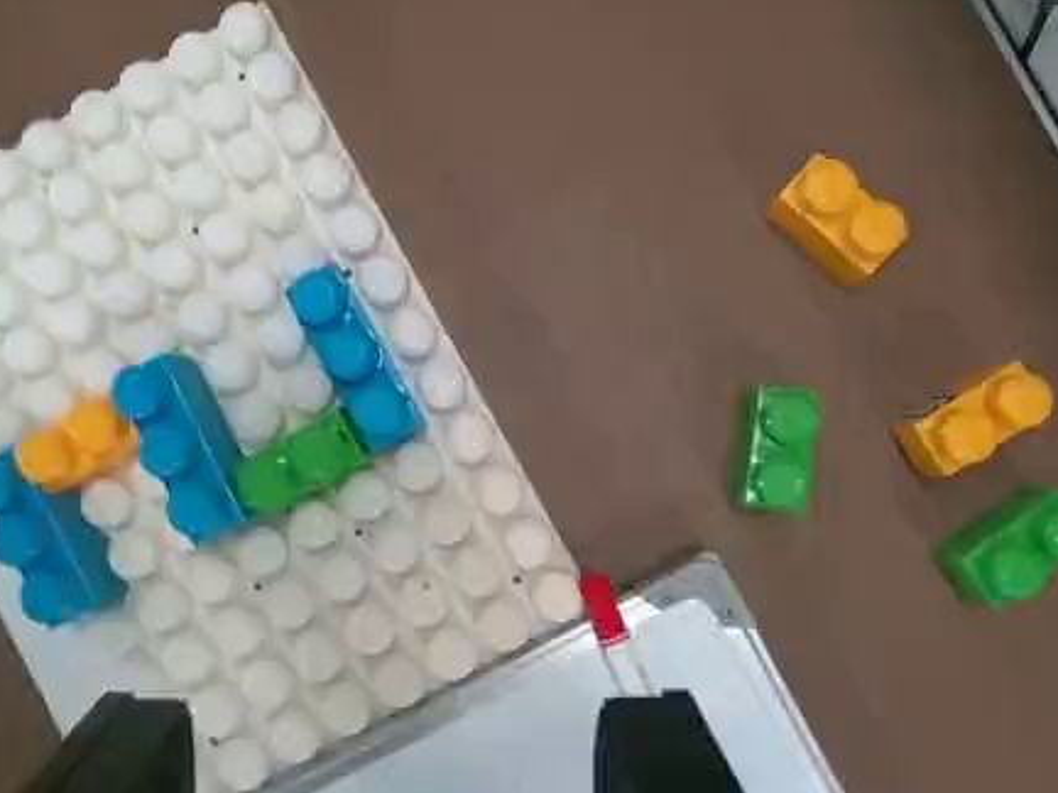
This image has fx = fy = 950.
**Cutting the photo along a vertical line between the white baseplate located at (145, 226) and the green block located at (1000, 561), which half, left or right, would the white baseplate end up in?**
Left.

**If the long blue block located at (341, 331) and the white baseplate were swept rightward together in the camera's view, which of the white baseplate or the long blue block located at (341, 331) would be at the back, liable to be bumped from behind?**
The white baseplate.

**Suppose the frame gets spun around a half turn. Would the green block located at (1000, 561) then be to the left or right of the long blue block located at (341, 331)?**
Left.

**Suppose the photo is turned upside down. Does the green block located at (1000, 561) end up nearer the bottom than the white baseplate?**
No.

